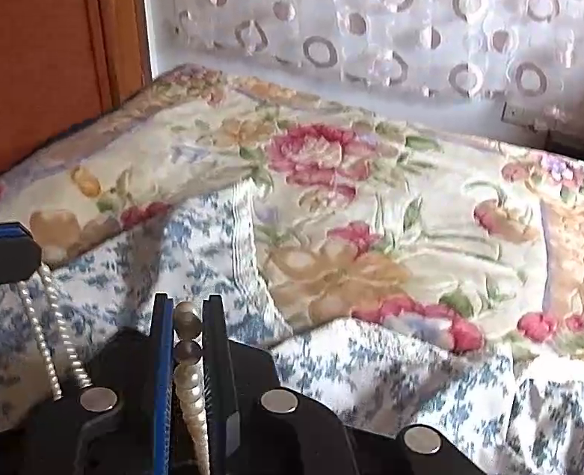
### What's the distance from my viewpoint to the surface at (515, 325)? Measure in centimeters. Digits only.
71.2

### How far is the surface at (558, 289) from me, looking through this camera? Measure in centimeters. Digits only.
78.4

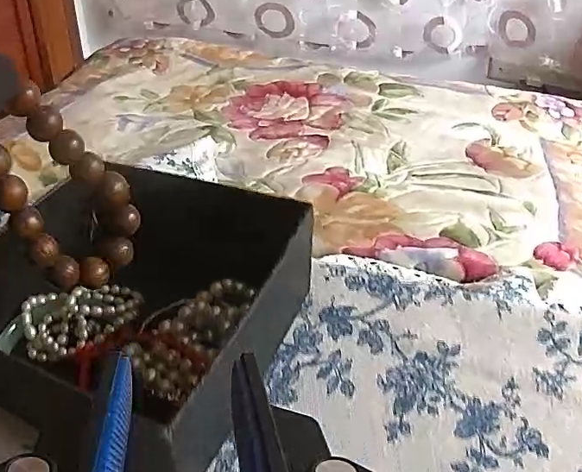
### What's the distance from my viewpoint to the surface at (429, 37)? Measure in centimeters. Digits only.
188.5

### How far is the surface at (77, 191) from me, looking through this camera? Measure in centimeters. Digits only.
26.3

